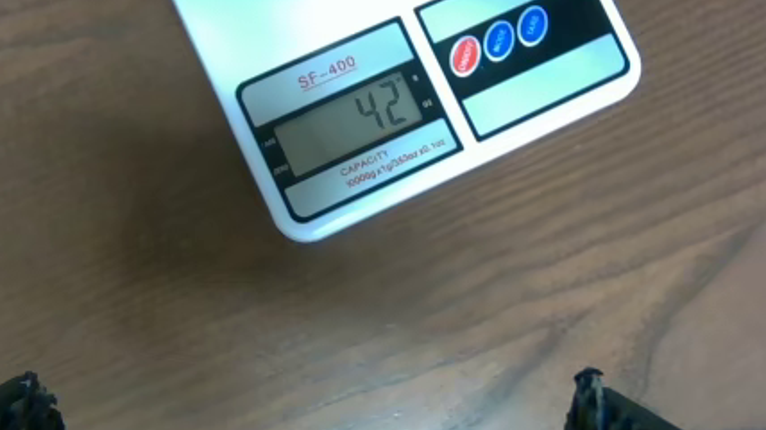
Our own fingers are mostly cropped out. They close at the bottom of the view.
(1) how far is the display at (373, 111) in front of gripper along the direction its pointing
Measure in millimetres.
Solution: 136
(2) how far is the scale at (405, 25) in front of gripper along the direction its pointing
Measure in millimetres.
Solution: 154
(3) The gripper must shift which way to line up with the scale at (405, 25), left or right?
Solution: right
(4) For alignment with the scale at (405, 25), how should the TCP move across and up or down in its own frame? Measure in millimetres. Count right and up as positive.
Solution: (33, 40)
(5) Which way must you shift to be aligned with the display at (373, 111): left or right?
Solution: right
